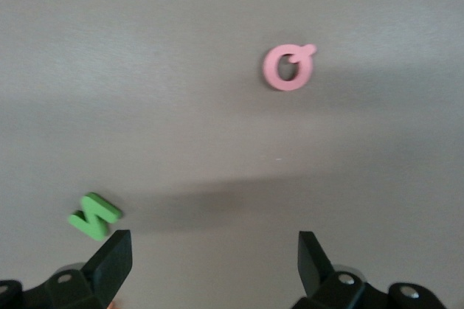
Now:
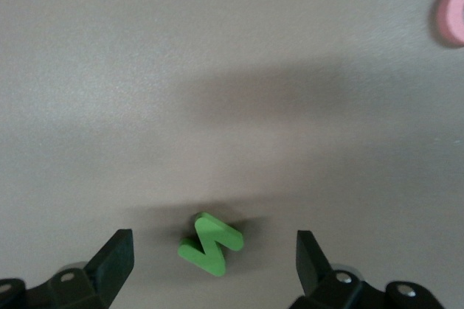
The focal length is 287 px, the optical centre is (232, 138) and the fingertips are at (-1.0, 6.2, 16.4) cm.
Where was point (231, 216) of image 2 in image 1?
[112, 197]
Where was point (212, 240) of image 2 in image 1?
[94, 214]
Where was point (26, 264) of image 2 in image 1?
out of view
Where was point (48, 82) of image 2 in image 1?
out of view
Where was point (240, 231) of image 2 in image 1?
[119, 209]
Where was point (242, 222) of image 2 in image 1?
[120, 202]
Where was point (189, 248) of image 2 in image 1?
[76, 217]
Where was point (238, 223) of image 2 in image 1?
[118, 203]
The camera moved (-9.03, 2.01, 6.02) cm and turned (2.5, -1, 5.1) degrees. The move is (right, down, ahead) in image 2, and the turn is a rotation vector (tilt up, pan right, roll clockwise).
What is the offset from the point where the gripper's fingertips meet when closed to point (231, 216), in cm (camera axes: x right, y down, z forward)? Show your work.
In image 1: (112, 197)
Lens distortion: small
Corrected for the turn = (112, 197) rotated by (-2.5, 1, -5.1) degrees = (123, 220)
Shift in x = 123 - 231 = -108 px
Pixels from centre = 123 - 232 = -109 px
Depth = (focal length * move right - pixels from centre * move ahead) / shift = (287 * (-9.03) - (-109) * 6.02) / (-108) = (-2591.61 - (-656.18)) / (-108) = -1935.43 / (-108) = 17.9 cm
Right of the camera = (x - centre x) * depth / focal length = (231 - 232) * 17.9 / 287 = -0.1 cm
Down from the camera = (y - centre y) * depth / focal length = (216 - 138) * 17.9 / 287 = 4.9 cm
Offset = (right, down, depth) - fingertips = (-0.1, 4.9, 17.9) - (-1.0, 6.2, 16.4) = (0.9, -1.3, 1.5) cm
Between the fingers? no
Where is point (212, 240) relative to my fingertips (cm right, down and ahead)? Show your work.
In image 1: (94, 214)
Lens distortion: small
Corrected for the turn = (94, 214) rotated by (-2.5, 1, -5.1) degrees = (106, 239)
Shift in x = 106 - 212 = -106 px
Pixels from centre = 106 - 232 = -126 px
Depth = (focal length * move right - pixels from centre * move ahead) / shift = (287 * (-9.03) - (-126) * 6.02) / (-106) = (-2591.61 - (-758.52)) / (-106) = -1833.09 / (-106) = 17.3 cm
Right of the camera = (x - centre x) * depth / focal length = (212 - 232) * 17.3 / 287 = -1.2 cm
Down from the camera = (y - centre y) * depth / focal length = (240 - 138) * 17.3 / 287 = 6.1 cm
Offset = (right, down, depth) - fingertips = (-1.2, 6.1, 17.3) - (-1.0, 6.2, 16.4) = (-0.2, -0.1, 0.9) cm
Between the fingers? maybe
